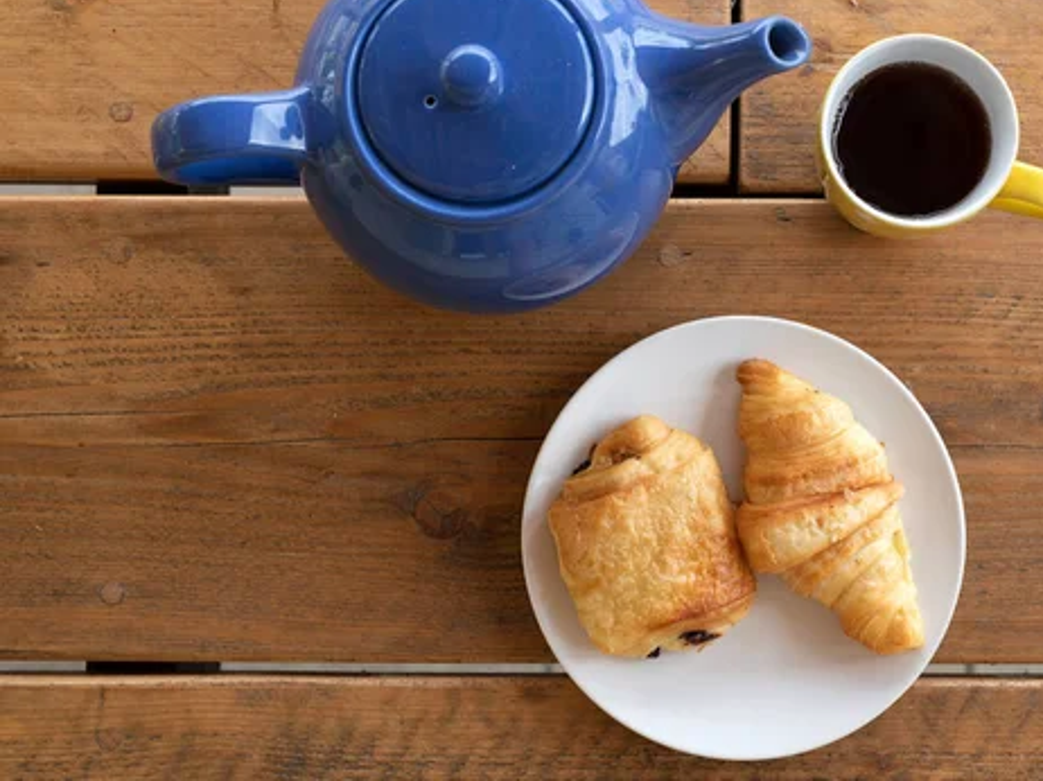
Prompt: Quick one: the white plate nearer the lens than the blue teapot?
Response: no

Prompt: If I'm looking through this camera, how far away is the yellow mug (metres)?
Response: 0.749

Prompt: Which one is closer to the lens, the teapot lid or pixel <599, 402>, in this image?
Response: teapot lid

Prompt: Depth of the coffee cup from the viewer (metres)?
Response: 0.760

